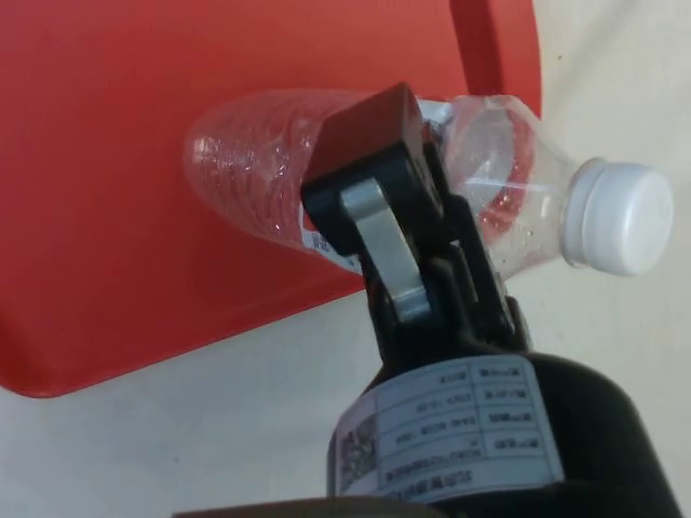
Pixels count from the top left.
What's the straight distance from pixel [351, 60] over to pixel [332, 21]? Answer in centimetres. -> About 2.4 cm
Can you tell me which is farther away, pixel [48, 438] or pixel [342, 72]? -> Pixel [48, 438]
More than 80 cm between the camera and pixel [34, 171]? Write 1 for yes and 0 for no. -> 0
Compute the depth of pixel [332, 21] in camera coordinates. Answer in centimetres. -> About 36.1 cm
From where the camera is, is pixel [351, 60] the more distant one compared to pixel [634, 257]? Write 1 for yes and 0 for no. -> 1
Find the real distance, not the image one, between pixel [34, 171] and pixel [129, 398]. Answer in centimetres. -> About 17.1 cm
